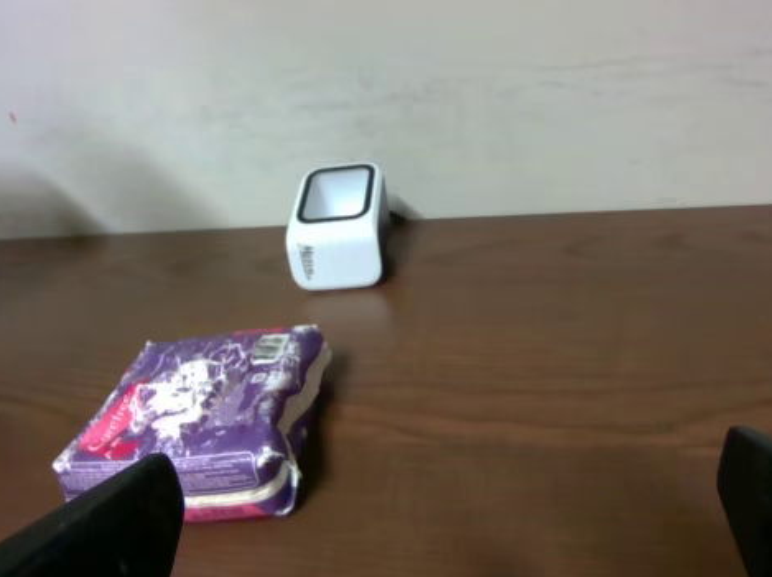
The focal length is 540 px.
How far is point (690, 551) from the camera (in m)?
0.25
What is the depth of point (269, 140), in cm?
62.3
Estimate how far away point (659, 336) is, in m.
0.39
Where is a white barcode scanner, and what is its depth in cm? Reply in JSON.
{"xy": [338, 221], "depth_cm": 49.5}
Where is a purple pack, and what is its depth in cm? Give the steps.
Location: (211, 401)
Edge pixels: (79, 434), (309, 419)
Span in pixels = √((309 − 79)² + (434 − 419)²) = 230 px
Real span ≈ 12.6 cm
Depth = focal length × real span / span in pixels = 540 × 12.6 / 230 = 29.6 cm
